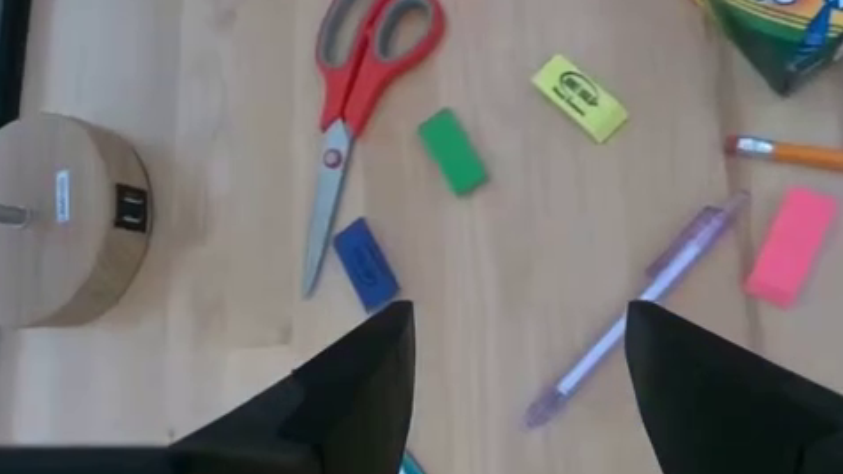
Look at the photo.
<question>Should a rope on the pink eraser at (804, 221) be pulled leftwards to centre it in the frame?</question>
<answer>Yes.</answer>
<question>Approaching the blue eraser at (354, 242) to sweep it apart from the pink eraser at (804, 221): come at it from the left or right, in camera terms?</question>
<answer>Right.</answer>
